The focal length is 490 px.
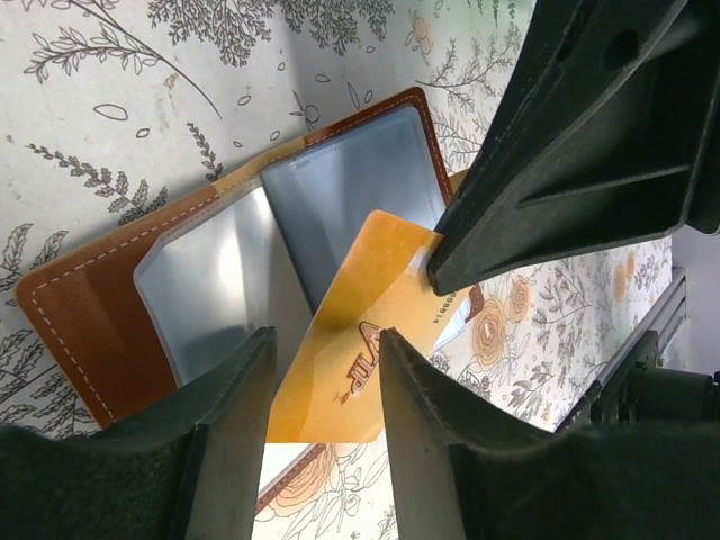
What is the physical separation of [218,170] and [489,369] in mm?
201

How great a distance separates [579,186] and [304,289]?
92 millimetres

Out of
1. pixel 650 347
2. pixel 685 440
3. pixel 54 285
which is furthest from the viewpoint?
pixel 650 347

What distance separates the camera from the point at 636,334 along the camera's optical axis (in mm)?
528

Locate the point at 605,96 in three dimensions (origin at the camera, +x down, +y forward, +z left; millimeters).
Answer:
(-44, 125, -62)

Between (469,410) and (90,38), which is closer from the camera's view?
(469,410)

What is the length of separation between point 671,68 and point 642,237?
5.0cm

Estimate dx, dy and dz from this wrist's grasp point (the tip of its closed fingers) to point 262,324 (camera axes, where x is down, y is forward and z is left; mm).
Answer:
(-3, 5, 22)

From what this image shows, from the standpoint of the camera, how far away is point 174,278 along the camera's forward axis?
0.129 m

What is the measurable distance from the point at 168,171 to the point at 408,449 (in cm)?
10.0

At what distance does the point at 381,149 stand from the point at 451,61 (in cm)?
9.8

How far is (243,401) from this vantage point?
0.309 feet

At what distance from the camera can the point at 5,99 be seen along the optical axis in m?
0.106

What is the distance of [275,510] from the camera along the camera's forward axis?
168mm

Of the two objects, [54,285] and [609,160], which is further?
[609,160]

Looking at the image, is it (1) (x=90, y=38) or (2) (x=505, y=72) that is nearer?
(1) (x=90, y=38)

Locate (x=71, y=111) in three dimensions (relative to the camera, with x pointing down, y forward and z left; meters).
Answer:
(-0.039, 0.117, 0.072)

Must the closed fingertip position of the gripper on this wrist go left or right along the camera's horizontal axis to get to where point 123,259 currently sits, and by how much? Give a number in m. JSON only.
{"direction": "left", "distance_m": 0.050}

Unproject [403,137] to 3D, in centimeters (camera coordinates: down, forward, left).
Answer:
(-5.0, 18.5, -1.6)

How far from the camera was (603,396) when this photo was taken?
42.9 centimetres

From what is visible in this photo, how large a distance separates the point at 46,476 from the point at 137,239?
9.5 centimetres

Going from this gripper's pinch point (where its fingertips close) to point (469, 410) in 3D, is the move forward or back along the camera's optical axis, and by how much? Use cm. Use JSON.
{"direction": "back", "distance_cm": 6.4}

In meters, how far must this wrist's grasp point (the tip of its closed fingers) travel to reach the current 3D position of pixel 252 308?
0.026

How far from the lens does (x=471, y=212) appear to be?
0.477ft

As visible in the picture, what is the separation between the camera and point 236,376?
99 mm

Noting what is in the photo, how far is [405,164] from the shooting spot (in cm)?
18.7

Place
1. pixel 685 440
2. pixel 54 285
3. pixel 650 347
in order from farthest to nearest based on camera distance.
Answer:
pixel 650 347
pixel 54 285
pixel 685 440
